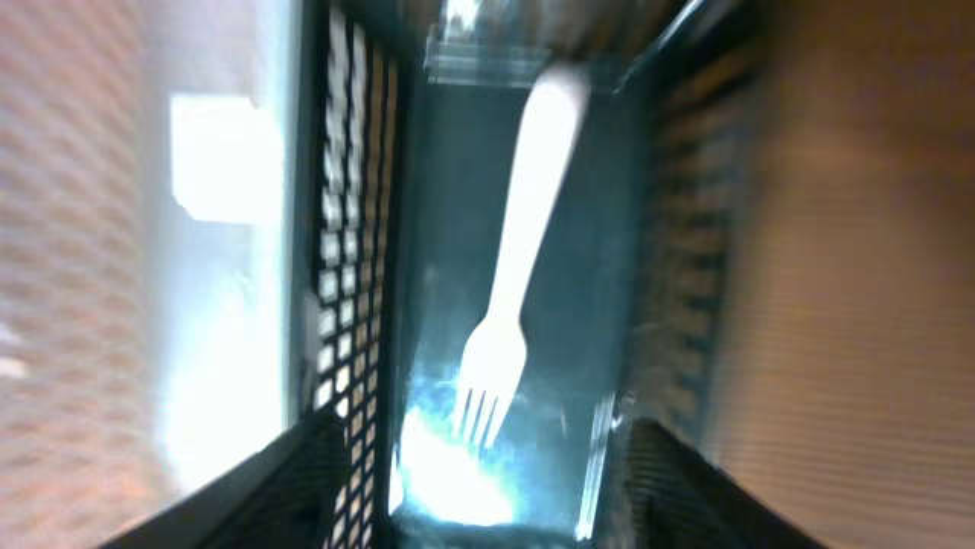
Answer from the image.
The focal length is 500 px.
How far apart are the fingertips and the white handle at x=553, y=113? approximately 157 mm
How far should the end effector advance along its axis to be level with the white fork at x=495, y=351? approximately 118 mm
Work out how far left or right the white fork is from the claw. right 5 mm
